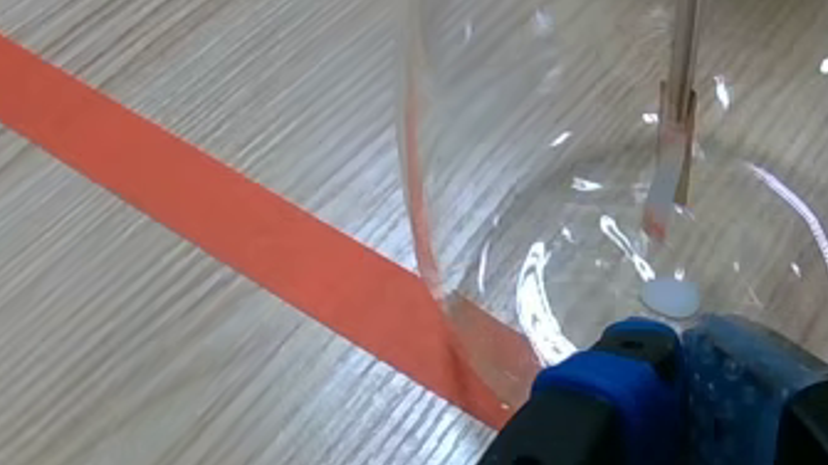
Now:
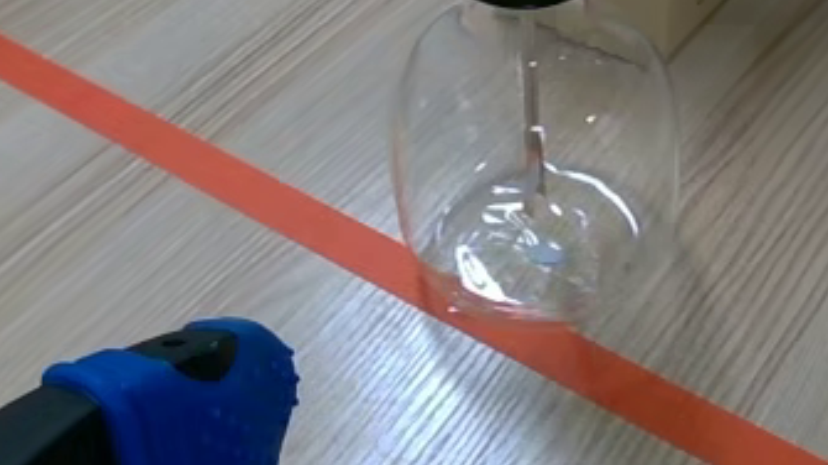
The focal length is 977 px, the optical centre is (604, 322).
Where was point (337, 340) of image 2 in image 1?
[302, 460]
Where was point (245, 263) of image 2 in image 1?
[146, 307]
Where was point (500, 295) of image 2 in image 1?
hidden
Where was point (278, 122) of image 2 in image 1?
[216, 59]
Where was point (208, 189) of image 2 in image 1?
[94, 171]
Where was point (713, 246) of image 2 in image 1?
out of view
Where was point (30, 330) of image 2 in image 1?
out of view
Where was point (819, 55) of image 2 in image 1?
out of view
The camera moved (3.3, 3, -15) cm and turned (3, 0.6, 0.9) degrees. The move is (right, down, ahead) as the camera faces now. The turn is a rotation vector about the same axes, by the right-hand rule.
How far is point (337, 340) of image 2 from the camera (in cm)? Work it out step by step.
In image 1: (302, 460)
Lens distortion: small
Corrected for the turn = (302, 460) rotated by (-3, -0.6, -0.9) degrees = (291, 518)
Parallax in y = 518 − 340 = 178 px
Pixels from centre = 518 − 322 = 196 px
Depth = (focal length × move down − pixels from centre × move ahead) ÷ parallax = (977 × 3 − 196 × (-15)) ÷ 178 = (2931 − (-2940)) ÷ 178 = 5871 ÷ 178 = 33.0 cm
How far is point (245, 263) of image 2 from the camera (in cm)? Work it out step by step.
In image 1: (146, 307)
Lens distortion: small
Corrected for the turn = (146, 307) rotated by (-3, -0.6, -0.9) degrees = (133, 366)
Parallax in x = 133 − 245 = -112 px
Pixels from centre = 133 − 604 = -471 px
Depth = (focal length × move right − pixels from centre × move ahead) ÷ parallax = (977 × 3.3 − (-471) × (-15)) ÷ (-112) = (3224.1 − 7065) ÷ (-112) = -3840.9 ÷ (-112) = 34.3 cm
